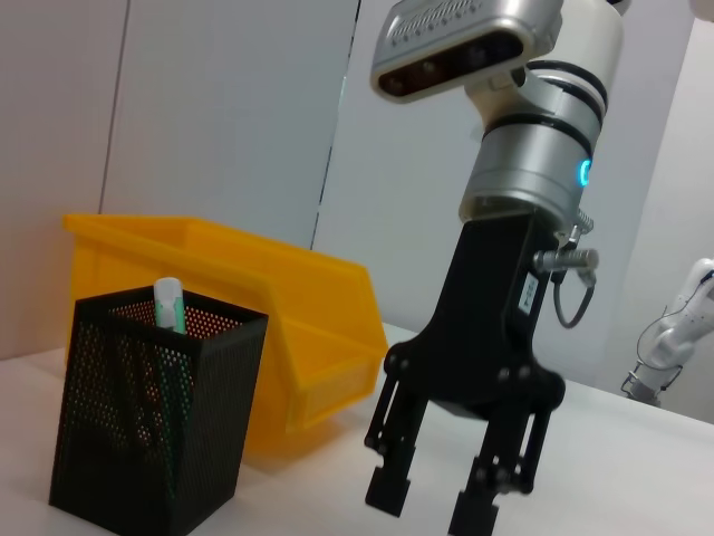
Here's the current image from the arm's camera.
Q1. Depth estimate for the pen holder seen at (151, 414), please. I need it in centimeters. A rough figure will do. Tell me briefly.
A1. 32cm or so.

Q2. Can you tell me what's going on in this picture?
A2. A robot arm with a black two-fingered gripper and a camera mounted on it hangs over a white surface, beside a yellow bin and a black mesh holder, with another white robot arm in the background at the right.

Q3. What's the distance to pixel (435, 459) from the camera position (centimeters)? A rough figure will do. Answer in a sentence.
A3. It's about 50cm away.

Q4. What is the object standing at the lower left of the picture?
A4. It is a black mesh holder with a white and green stick-shaped item in it.

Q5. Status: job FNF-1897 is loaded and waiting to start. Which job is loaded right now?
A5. The loaded job is FNF-1897.

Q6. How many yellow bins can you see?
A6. Just one.

